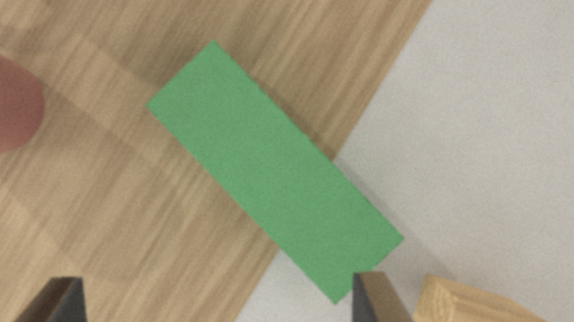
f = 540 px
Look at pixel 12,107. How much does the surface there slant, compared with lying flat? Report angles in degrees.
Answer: 86
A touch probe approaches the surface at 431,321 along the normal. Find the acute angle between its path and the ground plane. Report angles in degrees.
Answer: 0
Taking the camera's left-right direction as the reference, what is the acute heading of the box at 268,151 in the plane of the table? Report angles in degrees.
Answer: 46
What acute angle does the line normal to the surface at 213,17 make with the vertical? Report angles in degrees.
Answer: 0
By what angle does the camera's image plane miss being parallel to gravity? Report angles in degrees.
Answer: 86
